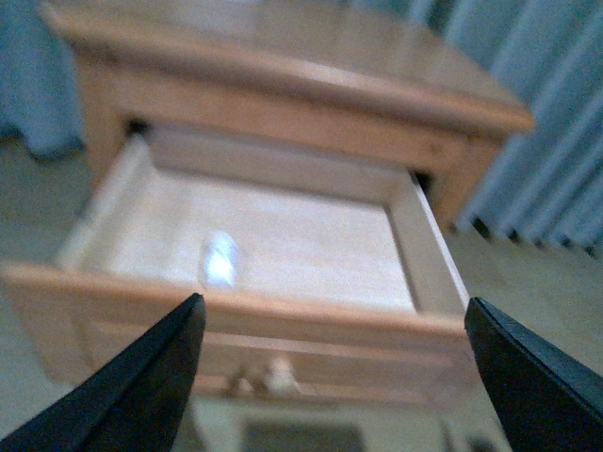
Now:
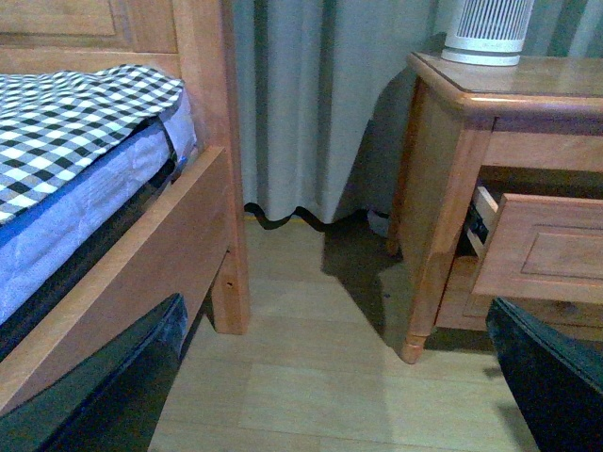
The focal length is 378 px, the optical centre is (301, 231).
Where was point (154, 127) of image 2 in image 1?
out of view
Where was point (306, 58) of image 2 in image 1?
out of view
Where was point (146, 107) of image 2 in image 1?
out of view
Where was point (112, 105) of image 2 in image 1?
out of view
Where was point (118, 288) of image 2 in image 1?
out of view
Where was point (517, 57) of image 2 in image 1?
out of view
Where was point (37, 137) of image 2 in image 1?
out of view
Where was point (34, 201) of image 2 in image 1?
out of view
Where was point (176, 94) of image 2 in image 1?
out of view
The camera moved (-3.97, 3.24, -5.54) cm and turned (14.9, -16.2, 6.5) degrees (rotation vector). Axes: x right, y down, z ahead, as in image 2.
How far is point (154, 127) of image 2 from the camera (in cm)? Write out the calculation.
Match in image 1: out of view, so can't triangulate
Estimated depth ≈ 39.9 cm
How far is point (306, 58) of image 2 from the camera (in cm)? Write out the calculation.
Match in image 1: out of view, so can't triangulate
Estimated depth ≈ 85.2 cm
